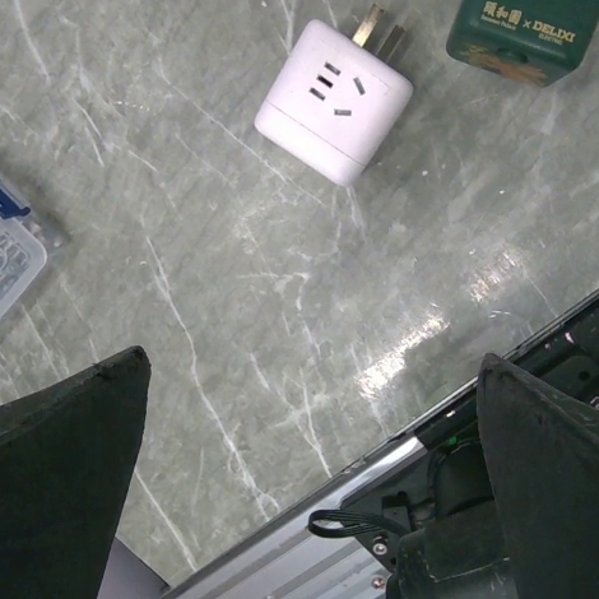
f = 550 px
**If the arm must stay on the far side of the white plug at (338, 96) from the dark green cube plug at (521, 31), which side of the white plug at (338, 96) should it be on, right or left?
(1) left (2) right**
1

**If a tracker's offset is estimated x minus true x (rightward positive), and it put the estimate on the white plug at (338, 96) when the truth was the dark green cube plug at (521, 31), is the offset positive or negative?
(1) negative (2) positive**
1

